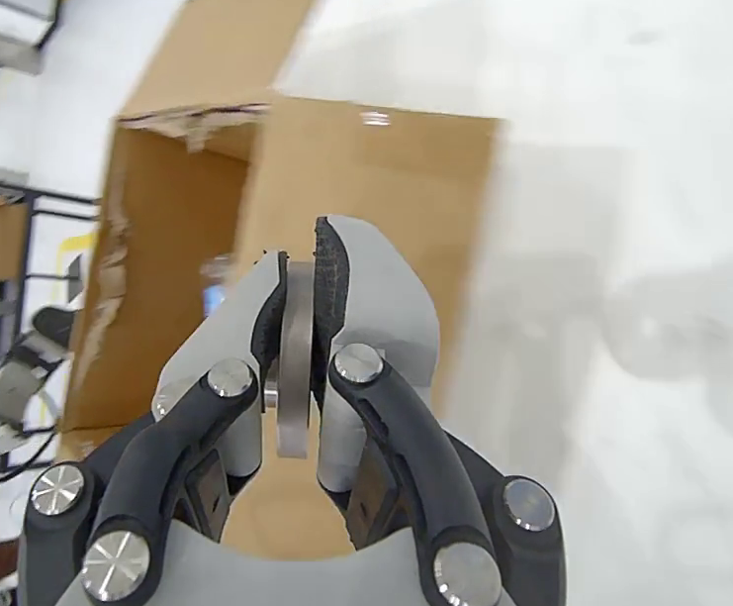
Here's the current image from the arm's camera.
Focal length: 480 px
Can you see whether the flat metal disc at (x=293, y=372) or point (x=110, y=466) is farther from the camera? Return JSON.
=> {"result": "flat metal disc at (x=293, y=372)"}
